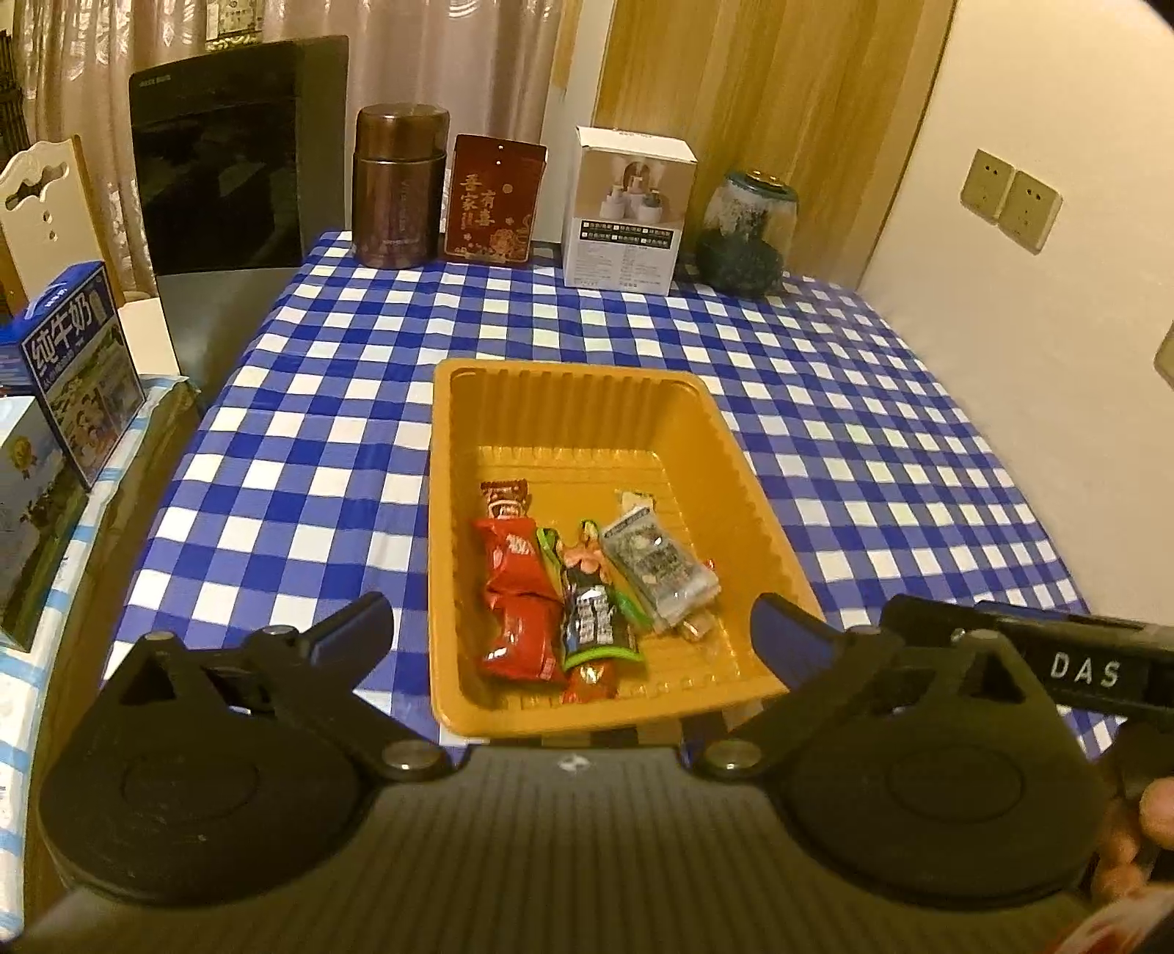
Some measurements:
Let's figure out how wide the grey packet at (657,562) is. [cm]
4 centimetres
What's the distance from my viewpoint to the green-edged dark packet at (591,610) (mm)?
307 millimetres
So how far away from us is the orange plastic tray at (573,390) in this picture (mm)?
415 millimetres
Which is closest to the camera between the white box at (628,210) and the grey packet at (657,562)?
the grey packet
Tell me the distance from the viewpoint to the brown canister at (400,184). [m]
0.55 metres
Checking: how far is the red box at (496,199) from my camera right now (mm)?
588 millimetres
